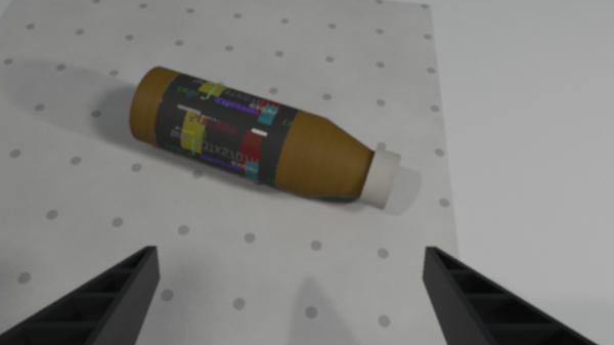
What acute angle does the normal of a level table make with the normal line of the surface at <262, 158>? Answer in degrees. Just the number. 58
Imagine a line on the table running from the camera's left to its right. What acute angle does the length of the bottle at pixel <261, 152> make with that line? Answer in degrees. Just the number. 19
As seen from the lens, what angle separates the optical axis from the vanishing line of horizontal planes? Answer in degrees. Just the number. 56
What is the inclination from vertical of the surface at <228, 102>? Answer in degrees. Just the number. 88
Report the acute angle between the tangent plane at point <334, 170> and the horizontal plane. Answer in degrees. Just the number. 48
